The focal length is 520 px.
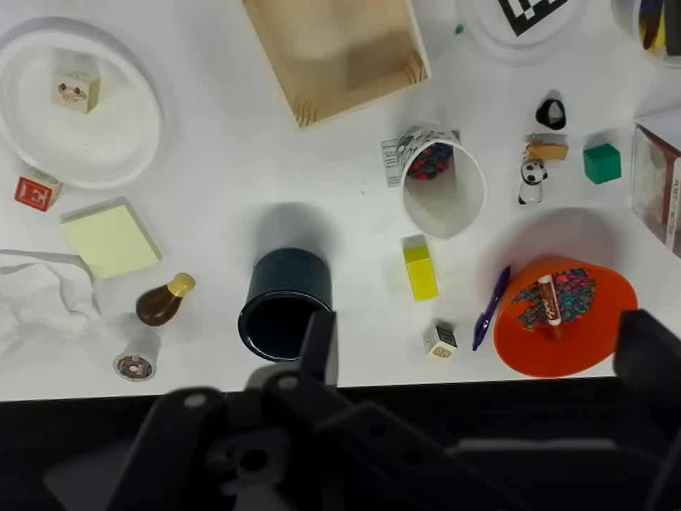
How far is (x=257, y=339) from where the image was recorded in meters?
0.57

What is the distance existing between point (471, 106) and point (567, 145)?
0.360 ft

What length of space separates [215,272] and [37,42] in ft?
0.93

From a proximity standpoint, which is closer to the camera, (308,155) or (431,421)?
(308,155)

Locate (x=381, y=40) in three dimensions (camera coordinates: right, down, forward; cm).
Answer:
(4.0, -20.3, 49.0)

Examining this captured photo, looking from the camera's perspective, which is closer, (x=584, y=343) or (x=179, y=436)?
(x=179, y=436)

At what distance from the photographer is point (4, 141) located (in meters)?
0.54

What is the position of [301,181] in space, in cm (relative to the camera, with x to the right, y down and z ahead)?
(-4.1, -8.0, 56.8)

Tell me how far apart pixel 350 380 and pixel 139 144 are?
15.96 inches

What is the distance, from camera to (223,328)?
680mm

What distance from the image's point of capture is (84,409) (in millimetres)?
1806

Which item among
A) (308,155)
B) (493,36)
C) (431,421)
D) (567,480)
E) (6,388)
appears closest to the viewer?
(567,480)

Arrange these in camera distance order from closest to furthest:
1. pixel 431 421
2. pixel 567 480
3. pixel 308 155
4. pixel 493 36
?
pixel 567 480 < pixel 493 36 < pixel 308 155 < pixel 431 421

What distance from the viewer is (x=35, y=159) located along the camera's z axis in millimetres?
536

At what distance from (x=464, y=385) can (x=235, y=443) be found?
1757 mm

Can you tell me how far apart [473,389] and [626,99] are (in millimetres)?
1399

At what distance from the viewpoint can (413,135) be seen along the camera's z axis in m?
0.53

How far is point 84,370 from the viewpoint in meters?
0.70

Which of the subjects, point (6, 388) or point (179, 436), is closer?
point (179, 436)

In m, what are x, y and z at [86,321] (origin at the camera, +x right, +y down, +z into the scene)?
(-0.302, 0.079, 0.649)

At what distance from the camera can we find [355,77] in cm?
50.8

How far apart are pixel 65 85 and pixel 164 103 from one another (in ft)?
0.27

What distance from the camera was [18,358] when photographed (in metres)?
0.69
